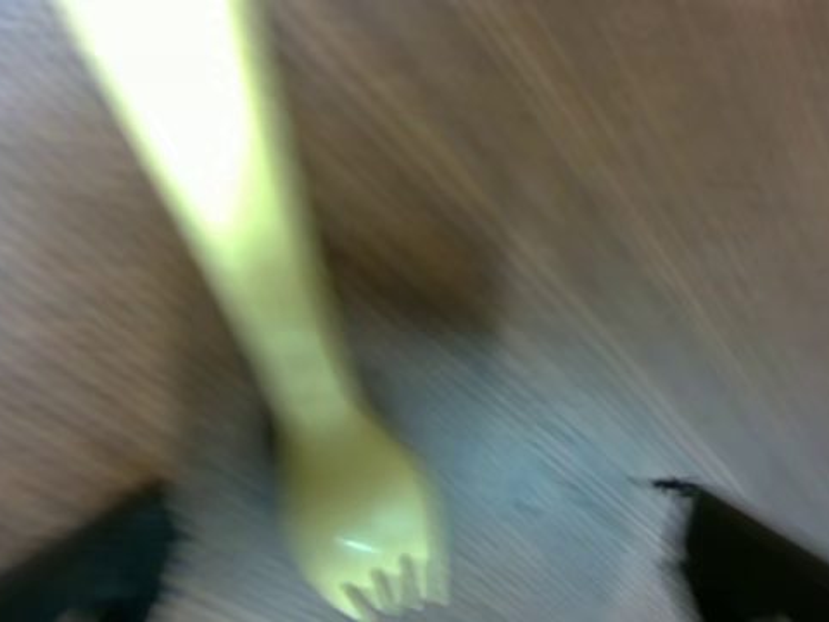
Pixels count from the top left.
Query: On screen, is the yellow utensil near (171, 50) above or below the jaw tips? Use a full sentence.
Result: The yellow utensil near (171, 50) appears above the jaw tips in the image.
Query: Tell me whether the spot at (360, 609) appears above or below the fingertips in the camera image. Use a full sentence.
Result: The spot at (360, 609) appears below the fingertips in the camera image.
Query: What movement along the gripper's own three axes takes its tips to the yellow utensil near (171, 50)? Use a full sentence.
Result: The fingertips will meet the yellow utensil near (171, 50) after a gripper-frame move of 0.033 m left, 0.071 m up and 0.010 m forward.
